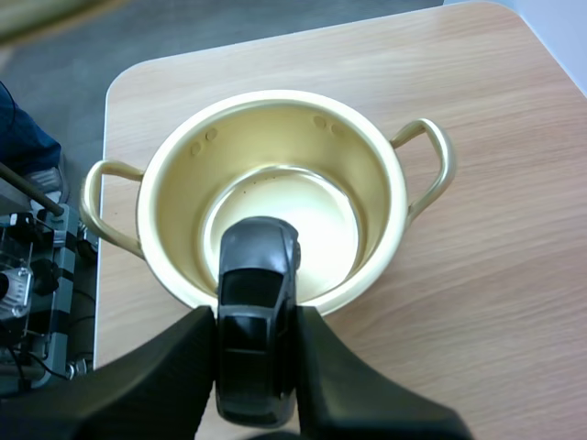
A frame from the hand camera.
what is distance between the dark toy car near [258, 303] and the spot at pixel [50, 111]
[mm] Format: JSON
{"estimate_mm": 1743}
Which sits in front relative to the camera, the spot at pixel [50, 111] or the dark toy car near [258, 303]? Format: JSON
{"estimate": "dark toy car near [258, 303]"}
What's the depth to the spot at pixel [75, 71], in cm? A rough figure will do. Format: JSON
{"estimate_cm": 156}
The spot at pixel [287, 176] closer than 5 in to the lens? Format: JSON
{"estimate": false}
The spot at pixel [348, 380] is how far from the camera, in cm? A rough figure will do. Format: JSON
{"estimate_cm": 7}
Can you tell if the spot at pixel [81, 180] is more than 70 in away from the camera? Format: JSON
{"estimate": false}
